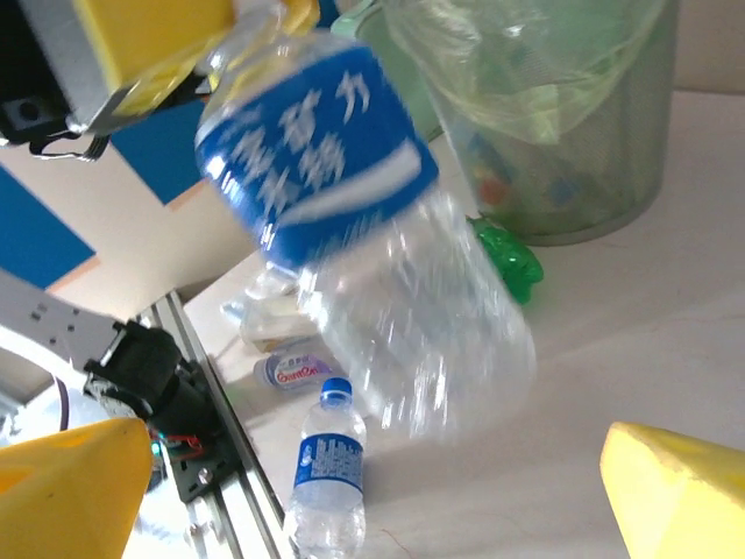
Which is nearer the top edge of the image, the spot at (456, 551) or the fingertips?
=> The fingertips are nearer the top of the image than the spot at (456, 551).
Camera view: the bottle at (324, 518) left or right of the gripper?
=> Easy: left.
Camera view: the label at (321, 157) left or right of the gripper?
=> Easy: left.
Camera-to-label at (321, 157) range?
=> Roughly 119 mm from the viewpoint.
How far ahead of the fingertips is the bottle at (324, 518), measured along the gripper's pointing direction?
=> About 159 mm along the axis.
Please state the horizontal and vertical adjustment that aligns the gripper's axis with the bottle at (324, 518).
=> It's 38 mm left and 247 mm down in the gripper's frame.
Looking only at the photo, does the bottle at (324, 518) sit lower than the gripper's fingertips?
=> Yes.
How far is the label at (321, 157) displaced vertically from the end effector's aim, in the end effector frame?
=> Approximately 47 mm up.
